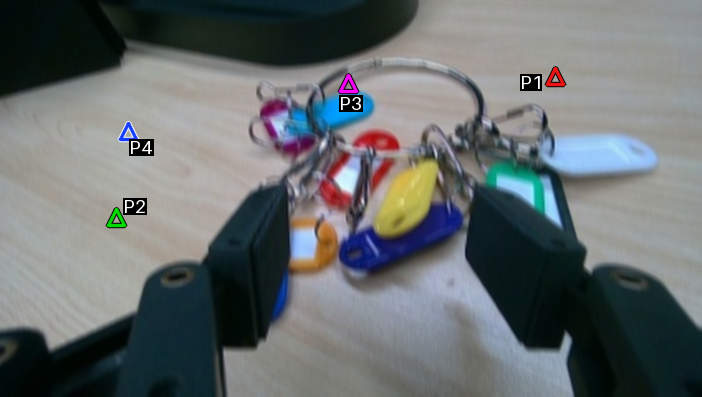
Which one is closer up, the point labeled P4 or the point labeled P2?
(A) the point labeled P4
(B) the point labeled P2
B
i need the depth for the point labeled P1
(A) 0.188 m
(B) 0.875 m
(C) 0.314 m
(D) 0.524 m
A
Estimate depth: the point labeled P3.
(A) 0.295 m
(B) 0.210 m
B
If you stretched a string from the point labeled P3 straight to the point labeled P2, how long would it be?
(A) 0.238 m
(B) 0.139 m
B
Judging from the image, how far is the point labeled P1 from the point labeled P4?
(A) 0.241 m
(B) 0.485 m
A
